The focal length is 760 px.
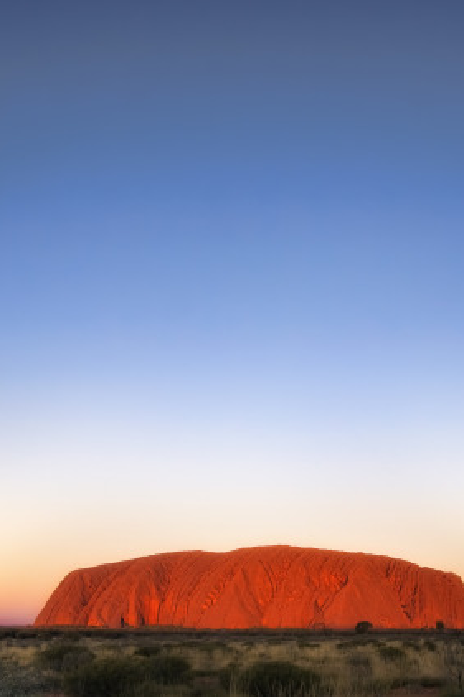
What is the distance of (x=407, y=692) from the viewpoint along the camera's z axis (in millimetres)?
14410

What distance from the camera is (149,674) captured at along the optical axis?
1593 cm

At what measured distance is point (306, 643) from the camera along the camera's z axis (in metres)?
33.1

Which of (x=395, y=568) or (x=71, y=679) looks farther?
(x=395, y=568)

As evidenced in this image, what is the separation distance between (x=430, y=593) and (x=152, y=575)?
28.9m

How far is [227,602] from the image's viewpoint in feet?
227

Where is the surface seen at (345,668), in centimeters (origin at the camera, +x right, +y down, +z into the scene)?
(273, 777, 1732)

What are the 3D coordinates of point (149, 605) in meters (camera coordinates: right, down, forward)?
(-8.37, 26.44, 74.89)

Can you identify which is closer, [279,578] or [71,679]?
[71,679]

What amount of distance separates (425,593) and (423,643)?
46.1 metres

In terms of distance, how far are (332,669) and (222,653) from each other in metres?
9.71

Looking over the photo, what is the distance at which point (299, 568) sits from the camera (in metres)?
72.2

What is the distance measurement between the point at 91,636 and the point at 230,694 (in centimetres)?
3501

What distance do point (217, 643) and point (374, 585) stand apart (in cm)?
3983

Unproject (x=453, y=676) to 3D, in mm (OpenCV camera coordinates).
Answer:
(3916, 5870, 12647)

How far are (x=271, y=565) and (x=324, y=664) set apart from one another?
55419 millimetres

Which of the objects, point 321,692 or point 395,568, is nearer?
point 321,692

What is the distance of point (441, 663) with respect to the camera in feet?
58.1

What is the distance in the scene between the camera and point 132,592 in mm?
76513

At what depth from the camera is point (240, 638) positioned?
42.9 m

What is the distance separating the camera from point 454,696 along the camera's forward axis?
12251 mm
